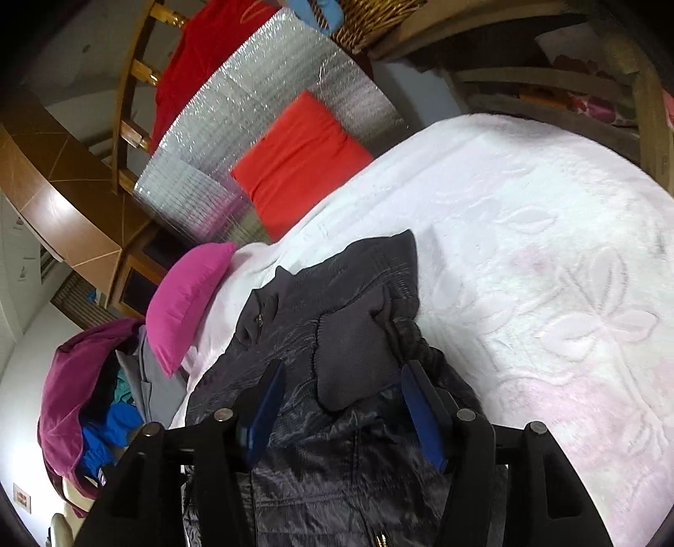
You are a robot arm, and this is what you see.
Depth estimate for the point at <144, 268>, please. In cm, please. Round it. 83 centimetres.
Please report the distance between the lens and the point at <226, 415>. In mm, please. 74 millimetres.
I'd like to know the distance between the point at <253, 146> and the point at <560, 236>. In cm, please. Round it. 92 centimetres.
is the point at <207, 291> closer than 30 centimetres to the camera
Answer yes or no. No.
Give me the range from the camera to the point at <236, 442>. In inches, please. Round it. 3 inches.
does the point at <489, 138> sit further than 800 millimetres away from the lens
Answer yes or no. No.
